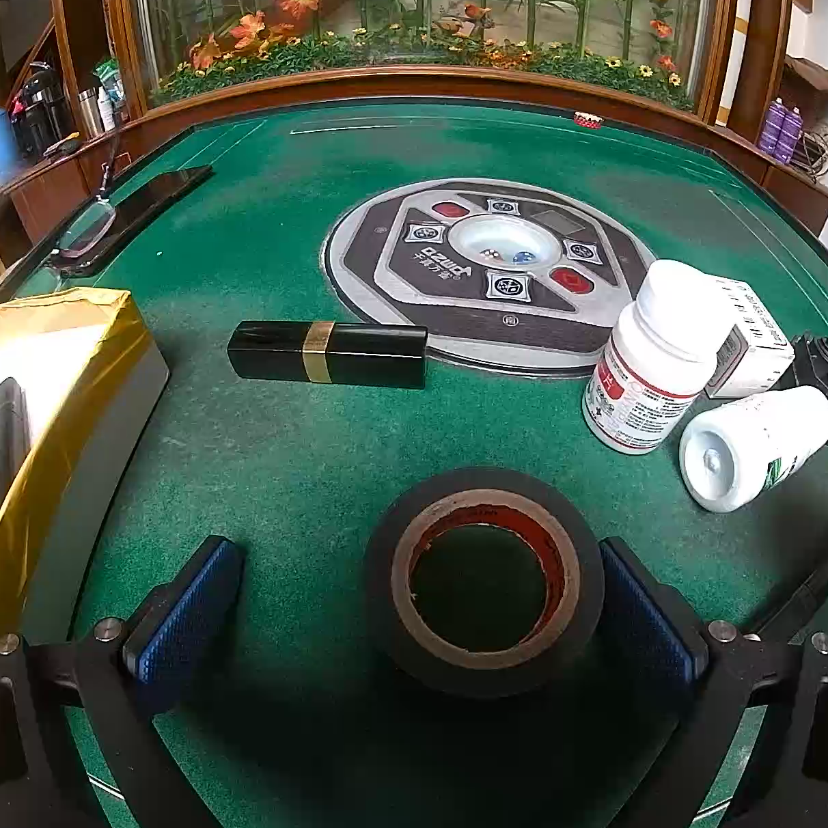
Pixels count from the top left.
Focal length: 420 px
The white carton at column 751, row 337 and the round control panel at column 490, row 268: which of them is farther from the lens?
round control panel
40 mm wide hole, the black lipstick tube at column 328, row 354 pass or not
yes
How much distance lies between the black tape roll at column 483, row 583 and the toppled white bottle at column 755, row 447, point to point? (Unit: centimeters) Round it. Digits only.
9
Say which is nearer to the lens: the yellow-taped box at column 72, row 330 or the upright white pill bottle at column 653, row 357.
upright white pill bottle
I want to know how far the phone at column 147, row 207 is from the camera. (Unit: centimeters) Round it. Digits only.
25
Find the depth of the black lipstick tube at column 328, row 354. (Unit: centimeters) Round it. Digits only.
14
